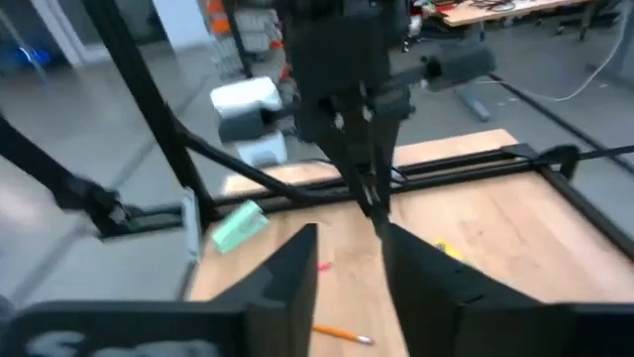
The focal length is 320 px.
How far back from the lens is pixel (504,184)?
25.8 inches
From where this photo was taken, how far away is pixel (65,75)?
215.0 inches
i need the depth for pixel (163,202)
92.8 inches
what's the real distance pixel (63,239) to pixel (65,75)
184.5 inches
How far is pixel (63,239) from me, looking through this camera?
87.7 inches
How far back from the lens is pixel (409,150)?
32.1 inches
